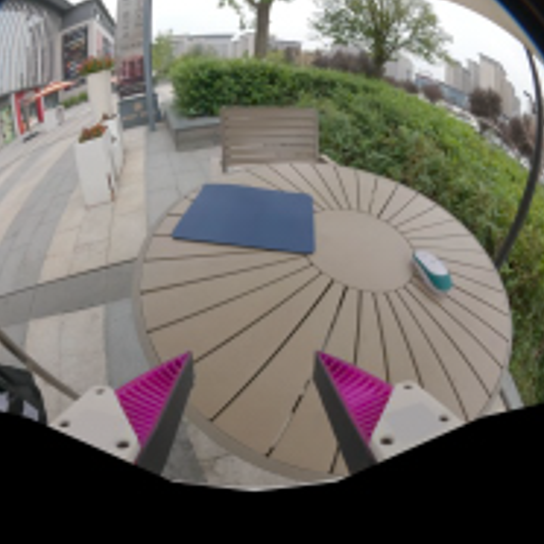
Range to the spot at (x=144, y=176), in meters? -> Roughly 2.197 m.
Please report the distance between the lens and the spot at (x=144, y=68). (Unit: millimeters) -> Close to 2833 mm.
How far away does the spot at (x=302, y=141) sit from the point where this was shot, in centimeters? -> 110.5 cm or so.
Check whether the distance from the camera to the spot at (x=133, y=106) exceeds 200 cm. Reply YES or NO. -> YES
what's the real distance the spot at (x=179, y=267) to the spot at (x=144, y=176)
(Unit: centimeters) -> It comes to 232.1 cm.
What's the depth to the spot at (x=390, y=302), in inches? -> That's 14.4 in.
